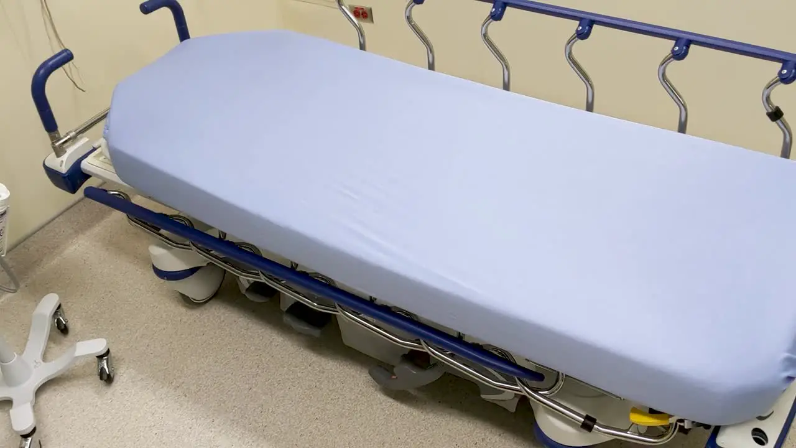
### Quick one: depth of the white bed rail joint (metres)? Leave out the unit.
2.37

### What's the camera depth reading for the chrome tubing located at (403, 342) (metres)? Leave out the unit.
2.17

### Distance of the blue side rail located at (313, 285) from the lens (metres)? Leave out the unit.
2.17

### the depth at the bed head rail located at (42, 93) (metres)? Leave out the unit.
2.29

### What depth would a depth sensor at the camera report for the surface at (390, 11) (metres)? Leave out the unit.
3.19

### How far from the camera would you say the surface at (652, 240) is (metres)? Leave out the unit.
1.89

### Is the surface at (697, 306) less than 4 m away from where the picture was taken?
yep

